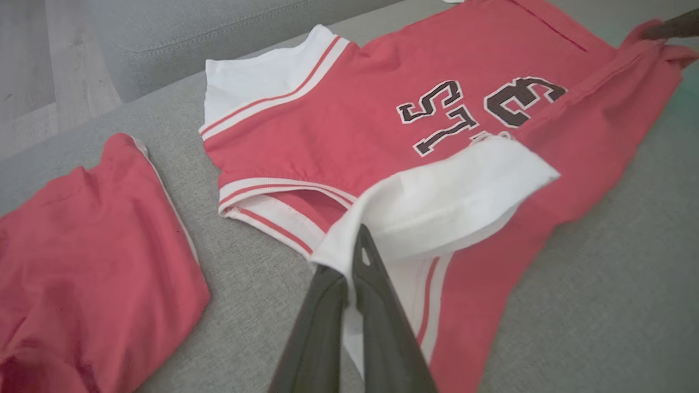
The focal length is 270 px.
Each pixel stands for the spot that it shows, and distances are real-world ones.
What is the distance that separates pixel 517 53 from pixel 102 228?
365 millimetres

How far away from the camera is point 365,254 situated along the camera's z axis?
0.088 metres

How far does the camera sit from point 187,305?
13.8 centimetres

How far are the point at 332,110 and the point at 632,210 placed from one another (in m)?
0.235

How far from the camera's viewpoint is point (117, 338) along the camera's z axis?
12.1cm

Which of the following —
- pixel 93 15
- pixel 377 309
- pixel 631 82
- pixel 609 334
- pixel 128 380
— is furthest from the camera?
pixel 93 15

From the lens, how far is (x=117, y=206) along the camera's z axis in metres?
0.164

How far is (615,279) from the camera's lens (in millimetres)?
162

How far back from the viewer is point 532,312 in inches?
5.96

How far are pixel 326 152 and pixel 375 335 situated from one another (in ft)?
0.489

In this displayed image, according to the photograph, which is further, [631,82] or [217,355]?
[631,82]

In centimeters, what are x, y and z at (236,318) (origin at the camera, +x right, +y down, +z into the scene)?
(-6.2, 6.1, 14.5)

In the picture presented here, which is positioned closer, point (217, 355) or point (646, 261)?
point (217, 355)

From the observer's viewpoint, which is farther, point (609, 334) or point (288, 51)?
point (288, 51)

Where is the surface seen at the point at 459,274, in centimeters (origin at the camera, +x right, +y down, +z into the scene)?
(6.3, 3.8, 15.1)

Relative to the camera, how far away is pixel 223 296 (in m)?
0.150

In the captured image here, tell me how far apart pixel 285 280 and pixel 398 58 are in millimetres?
219

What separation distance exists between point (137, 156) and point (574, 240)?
0.998 ft

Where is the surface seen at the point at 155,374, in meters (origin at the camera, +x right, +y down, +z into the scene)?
(-0.099, 0.085, 0.131)

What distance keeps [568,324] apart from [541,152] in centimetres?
11.1

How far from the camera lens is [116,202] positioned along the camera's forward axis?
167 millimetres

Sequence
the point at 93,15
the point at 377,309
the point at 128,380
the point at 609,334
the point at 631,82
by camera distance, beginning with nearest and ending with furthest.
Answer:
the point at 377,309, the point at 128,380, the point at 609,334, the point at 631,82, the point at 93,15

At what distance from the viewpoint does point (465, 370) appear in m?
0.134
